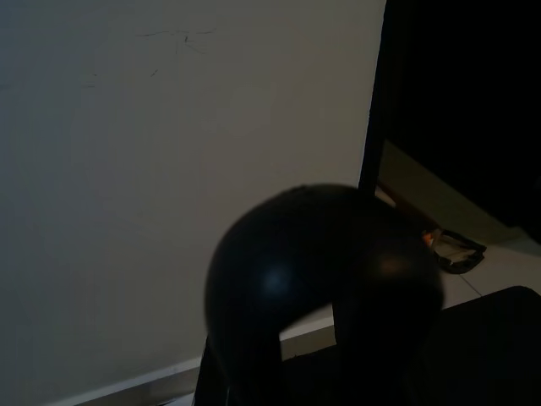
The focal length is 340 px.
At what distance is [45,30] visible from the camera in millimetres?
336

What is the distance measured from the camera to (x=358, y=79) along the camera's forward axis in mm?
473

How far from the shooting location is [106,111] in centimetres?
39.4

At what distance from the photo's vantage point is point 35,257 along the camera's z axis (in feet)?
1.51

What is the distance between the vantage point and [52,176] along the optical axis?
16.25 inches

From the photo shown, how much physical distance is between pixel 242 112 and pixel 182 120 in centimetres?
7.8

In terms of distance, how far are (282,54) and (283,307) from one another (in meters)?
0.41

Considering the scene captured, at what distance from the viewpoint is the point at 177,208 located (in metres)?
0.49

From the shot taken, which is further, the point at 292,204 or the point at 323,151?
the point at 323,151

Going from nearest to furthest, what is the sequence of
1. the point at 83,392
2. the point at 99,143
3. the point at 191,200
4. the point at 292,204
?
the point at 292,204 < the point at 99,143 < the point at 191,200 < the point at 83,392

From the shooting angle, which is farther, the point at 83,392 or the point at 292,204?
the point at 83,392

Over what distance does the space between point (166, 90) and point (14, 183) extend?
0.21 m

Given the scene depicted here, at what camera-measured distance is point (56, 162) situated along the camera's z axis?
0.41 metres

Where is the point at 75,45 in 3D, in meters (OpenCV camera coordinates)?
(-0.200, -0.158, 0.350)

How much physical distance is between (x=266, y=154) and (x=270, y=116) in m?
0.06

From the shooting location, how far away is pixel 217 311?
0.07m

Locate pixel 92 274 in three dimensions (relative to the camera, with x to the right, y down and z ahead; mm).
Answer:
(-263, 112, 504)

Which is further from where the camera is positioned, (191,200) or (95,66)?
(191,200)

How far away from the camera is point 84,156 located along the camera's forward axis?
0.41 meters

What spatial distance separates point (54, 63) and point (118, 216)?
0.20 m

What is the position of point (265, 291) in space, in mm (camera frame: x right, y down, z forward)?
(-1, 18, 66)

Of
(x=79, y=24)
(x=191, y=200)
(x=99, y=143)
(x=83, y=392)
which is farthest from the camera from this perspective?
(x=83, y=392)

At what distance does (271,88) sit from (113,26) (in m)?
0.19
